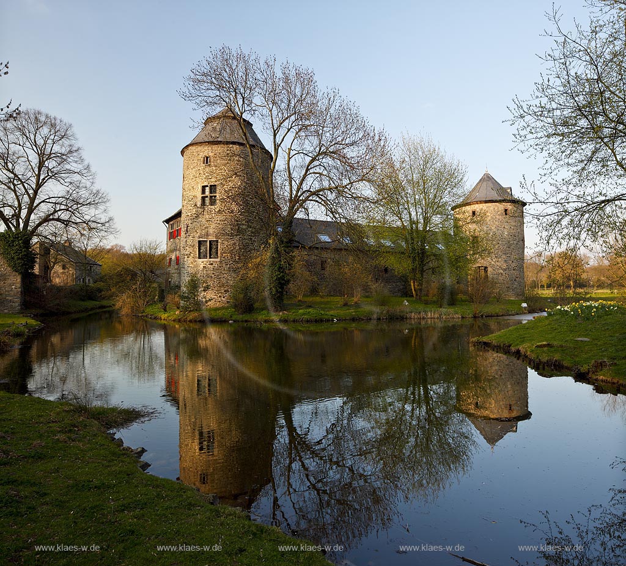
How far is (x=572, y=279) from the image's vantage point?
8727 millimetres

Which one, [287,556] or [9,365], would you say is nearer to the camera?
[287,556]

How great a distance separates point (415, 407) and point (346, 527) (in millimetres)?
3937

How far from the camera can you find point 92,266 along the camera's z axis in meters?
51.3

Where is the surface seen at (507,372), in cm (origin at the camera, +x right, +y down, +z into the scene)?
(475, 218, 1039)

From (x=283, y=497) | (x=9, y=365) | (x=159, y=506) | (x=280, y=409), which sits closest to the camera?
(x=159, y=506)

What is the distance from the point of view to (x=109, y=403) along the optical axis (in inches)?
309

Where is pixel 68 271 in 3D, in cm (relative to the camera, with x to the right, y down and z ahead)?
(-2527, -123, 4400)

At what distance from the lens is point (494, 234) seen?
111 ft

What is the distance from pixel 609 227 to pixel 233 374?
27.2 ft

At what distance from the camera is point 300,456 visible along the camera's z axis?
218 inches

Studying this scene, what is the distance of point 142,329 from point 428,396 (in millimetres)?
16308

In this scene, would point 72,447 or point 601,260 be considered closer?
point 72,447

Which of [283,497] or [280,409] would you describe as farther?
[280,409]

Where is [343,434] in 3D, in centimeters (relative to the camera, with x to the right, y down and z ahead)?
(45, 225, 635)

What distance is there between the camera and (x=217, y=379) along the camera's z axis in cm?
969

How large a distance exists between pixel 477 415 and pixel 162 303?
87.9ft

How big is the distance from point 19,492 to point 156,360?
900cm

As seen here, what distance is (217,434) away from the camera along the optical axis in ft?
20.3

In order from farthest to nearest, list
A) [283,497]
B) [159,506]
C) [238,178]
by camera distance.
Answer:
[238,178] → [283,497] → [159,506]

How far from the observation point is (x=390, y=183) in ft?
81.8

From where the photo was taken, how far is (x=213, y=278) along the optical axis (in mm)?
25922

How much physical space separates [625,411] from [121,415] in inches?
339
